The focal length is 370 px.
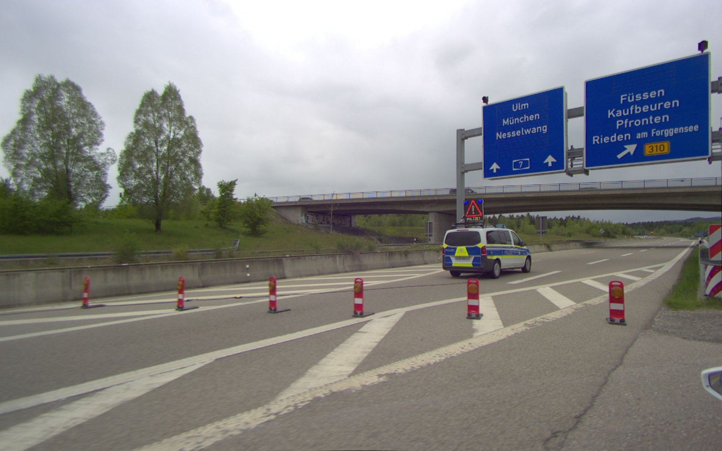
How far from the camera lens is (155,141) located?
36.7 meters

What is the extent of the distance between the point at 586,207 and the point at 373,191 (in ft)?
111

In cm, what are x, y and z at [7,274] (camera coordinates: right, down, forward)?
(-884, 111, 918)

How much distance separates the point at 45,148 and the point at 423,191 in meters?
46.4

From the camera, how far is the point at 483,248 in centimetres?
1350

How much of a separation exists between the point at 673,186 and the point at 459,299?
57.8m

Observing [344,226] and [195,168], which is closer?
[195,168]

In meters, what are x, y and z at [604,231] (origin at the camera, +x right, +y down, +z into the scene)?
(45.50, 0.57, 70.06)

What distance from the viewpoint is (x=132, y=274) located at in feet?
36.8

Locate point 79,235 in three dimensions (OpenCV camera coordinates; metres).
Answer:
(-23.00, 0.59, 29.98)

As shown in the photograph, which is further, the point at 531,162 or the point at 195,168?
the point at 195,168

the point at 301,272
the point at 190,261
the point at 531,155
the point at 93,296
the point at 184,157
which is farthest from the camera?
the point at 184,157

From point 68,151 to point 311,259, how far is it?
97.4ft

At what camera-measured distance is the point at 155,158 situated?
34.2 metres

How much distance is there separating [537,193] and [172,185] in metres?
47.2

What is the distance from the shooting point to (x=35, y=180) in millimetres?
31378

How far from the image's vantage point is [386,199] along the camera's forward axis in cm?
6182

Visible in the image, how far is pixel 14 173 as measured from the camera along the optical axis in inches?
1206

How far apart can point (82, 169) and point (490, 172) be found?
35173 millimetres

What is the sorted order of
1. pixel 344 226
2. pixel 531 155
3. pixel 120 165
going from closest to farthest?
pixel 531 155 → pixel 120 165 → pixel 344 226

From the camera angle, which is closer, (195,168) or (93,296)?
(93,296)

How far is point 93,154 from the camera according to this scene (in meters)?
34.3

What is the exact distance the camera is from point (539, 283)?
12.4 m
